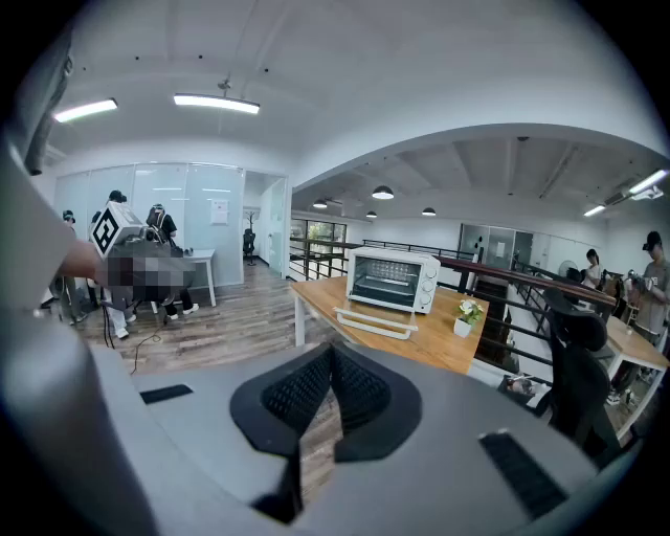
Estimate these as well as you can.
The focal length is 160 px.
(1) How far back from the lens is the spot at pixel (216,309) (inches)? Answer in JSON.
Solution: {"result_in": 77.1}
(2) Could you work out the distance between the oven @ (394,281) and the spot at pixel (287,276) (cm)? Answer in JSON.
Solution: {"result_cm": 326.4}
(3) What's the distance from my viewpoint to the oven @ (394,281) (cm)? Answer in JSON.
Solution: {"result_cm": 95.9}
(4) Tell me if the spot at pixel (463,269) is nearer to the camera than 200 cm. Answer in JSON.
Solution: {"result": true}
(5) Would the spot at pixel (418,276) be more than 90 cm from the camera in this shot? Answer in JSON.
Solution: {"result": false}
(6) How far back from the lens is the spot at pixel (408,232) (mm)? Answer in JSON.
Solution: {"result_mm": 6165}
